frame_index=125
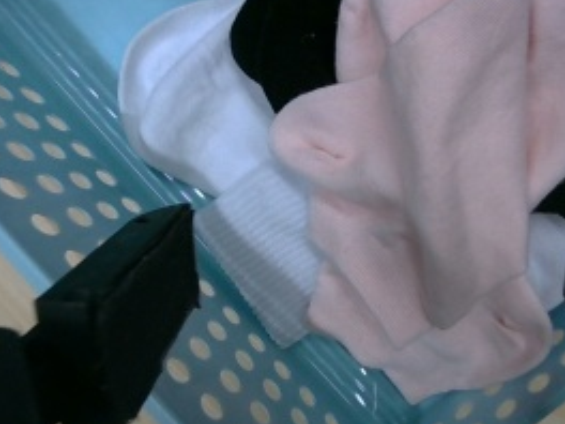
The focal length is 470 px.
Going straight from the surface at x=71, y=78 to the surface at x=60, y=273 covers 11.2 cm.
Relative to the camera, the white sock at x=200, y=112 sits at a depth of 19.9 cm.
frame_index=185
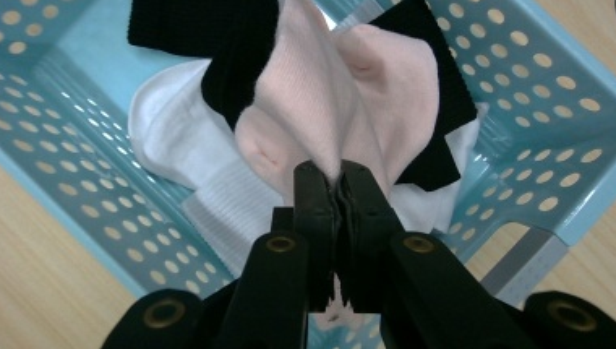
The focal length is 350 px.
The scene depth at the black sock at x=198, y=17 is 22.1 cm.
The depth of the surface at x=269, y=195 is 22.1 cm.
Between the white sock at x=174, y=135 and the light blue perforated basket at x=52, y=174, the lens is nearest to the light blue perforated basket.
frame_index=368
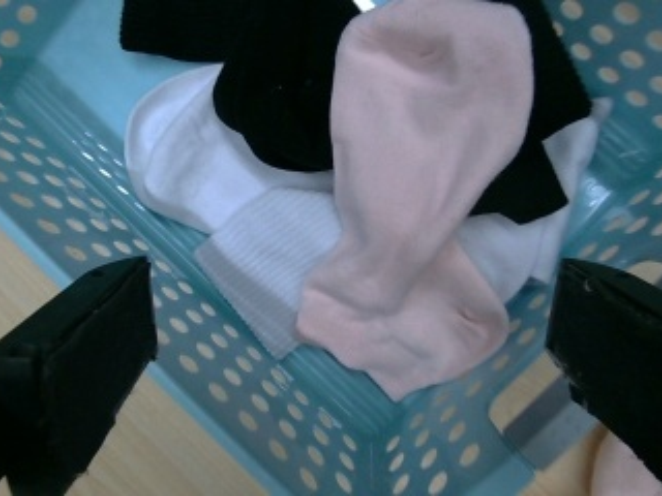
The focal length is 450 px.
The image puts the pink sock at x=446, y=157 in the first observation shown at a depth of 12.8 cm.
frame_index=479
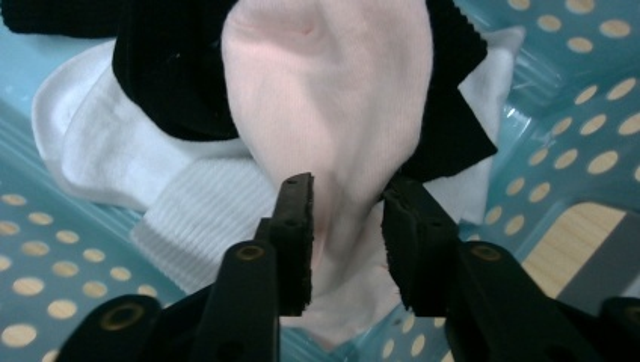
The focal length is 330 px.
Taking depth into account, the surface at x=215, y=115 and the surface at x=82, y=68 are 8.0 cm apart.
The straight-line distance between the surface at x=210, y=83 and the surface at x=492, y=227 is 13.0 cm.
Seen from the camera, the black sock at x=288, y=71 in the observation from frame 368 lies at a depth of 19.8 cm.
